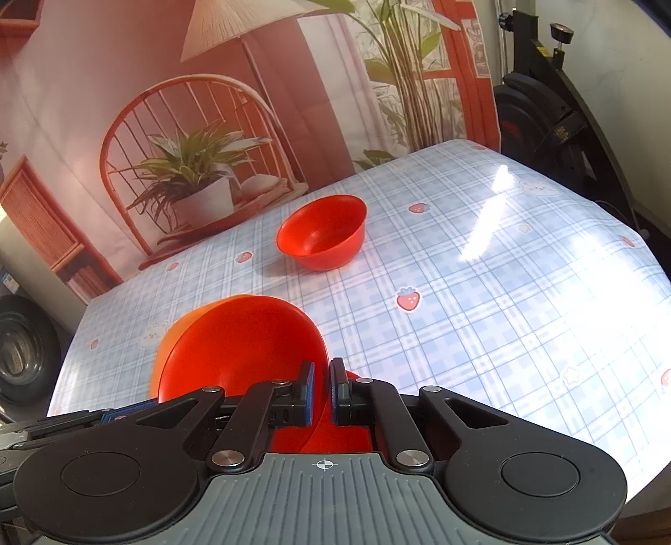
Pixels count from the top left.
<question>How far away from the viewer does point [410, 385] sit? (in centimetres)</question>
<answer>25.3cm</answer>
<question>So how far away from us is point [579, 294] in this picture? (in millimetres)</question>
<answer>235mm</answer>
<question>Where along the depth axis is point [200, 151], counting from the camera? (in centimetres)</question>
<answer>55.8cm</answer>
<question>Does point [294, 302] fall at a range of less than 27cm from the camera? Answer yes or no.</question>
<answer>no</answer>
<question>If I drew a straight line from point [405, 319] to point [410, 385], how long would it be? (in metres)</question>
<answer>0.071m</answer>
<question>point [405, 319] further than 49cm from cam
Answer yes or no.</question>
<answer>no</answer>
